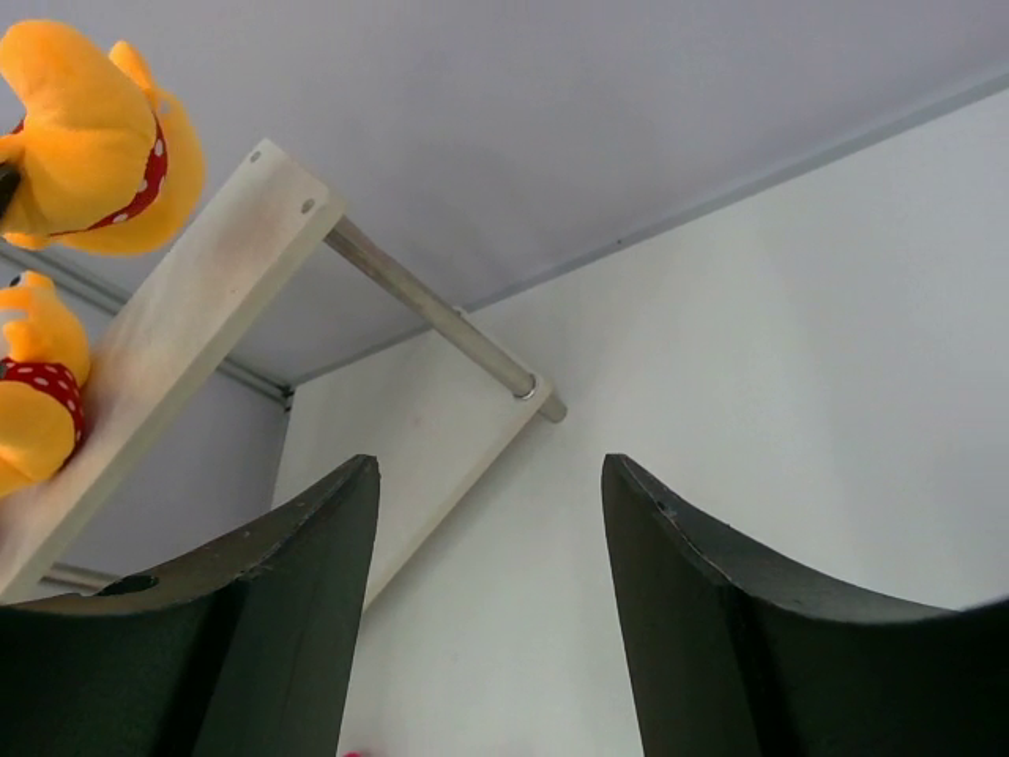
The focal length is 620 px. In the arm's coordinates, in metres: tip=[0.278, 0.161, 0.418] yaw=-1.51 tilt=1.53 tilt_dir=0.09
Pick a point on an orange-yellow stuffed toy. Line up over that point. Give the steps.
Orange-yellow stuffed toy: pixel (103, 153)
Where the gripper would land: (834, 706)
Offset right in the picture ≈ -0.172 m
Offset up in the picture ≈ 0.187 m
Picture right, in the arm's axes = (cos(yaw), sin(yaw)) = (cos(-1.51), sin(-1.51)) = (0.061, -0.998)
Picture up, in the arm's axes = (-sin(yaw), cos(yaw)) = (0.998, 0.061)
Move = offset right × picture right + offset up × picture up = -0.172 × (0.061, -0.998) + 0.187 × (0.998, 0.061) = (0.176, 0.183) m
New position = tip + move = (0.278, 0.161) + (0.176, 0.183) = (0.454, 0.344) m
Length of the move = √(0.176² + 0.183²) = 0.254 m
Lined up already (within 0.02 m)? 0.254 ≥ 0.02, so no
